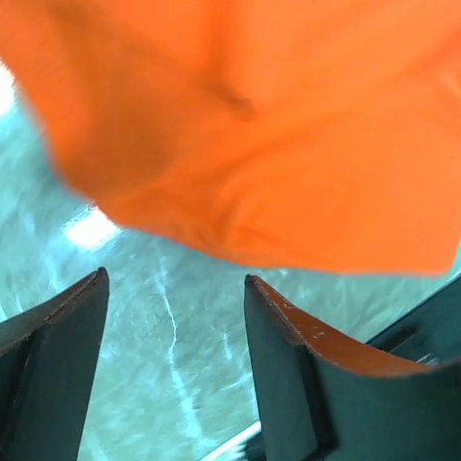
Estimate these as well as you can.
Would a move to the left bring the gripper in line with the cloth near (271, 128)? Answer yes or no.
No
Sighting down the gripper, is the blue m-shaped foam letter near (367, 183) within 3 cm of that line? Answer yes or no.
Not in view
